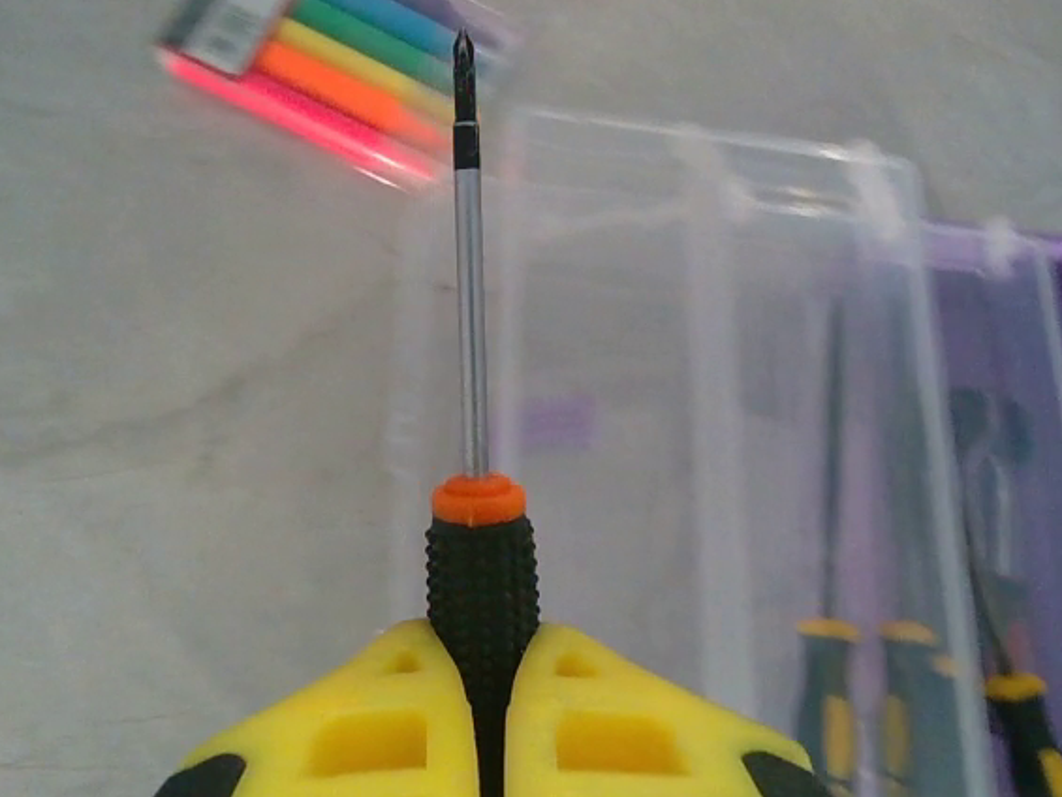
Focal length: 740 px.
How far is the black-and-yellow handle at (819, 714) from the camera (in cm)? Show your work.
Real size ≈ 1.6 cm
Endpoints: (797, 714), (854, 715)
Size in the image = √((854 - 797)² + (715 - 714)²) = 57 px
Distance = focal length × real size / size in the image = 740 × 1.6 / 57 = 20.8 cm
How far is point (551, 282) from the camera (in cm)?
32.8
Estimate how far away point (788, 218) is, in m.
0.254
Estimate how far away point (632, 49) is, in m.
0.368
